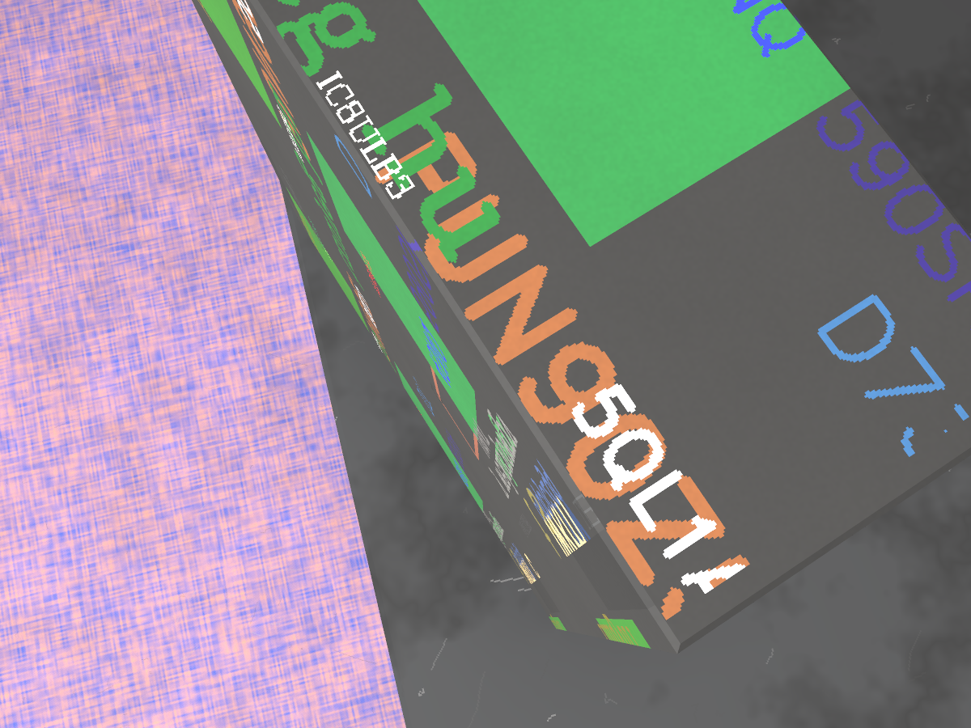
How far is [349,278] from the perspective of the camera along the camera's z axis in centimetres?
26.8

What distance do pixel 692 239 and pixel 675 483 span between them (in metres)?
0.029

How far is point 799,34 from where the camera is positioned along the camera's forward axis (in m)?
0.127

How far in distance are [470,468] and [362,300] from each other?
2.12 inches

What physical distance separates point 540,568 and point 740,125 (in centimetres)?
12.8

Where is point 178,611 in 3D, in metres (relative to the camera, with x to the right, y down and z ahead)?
(-0.277, 0.223, 0.920)

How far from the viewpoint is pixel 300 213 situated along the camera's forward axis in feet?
1.014

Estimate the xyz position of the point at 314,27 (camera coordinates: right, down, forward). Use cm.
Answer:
(-2.1, -4.2, 12.7)

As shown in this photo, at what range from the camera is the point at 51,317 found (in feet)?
3.239

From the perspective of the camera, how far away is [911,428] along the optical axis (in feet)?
0.377

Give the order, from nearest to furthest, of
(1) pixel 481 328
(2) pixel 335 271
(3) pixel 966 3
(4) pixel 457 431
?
(1) pixel 481 328 < (4) pixel 457 431 < (2) pixel 335 271 < (3) pixel 966 3

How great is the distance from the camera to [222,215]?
1.012 metres

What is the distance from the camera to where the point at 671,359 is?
117 mm

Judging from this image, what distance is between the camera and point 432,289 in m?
0.125

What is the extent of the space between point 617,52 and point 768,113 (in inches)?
0.79

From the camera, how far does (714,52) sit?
0.414ft

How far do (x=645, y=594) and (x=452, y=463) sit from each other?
0.212 m

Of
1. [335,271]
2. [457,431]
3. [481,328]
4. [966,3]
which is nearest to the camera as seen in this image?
[481,328]

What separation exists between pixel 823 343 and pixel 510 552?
0.197 metres

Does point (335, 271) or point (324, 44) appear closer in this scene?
point (324, 44)

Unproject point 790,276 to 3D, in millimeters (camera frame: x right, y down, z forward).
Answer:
(36, -10, 119)

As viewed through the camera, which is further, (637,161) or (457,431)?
(457,431)

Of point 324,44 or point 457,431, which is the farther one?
point 457,431
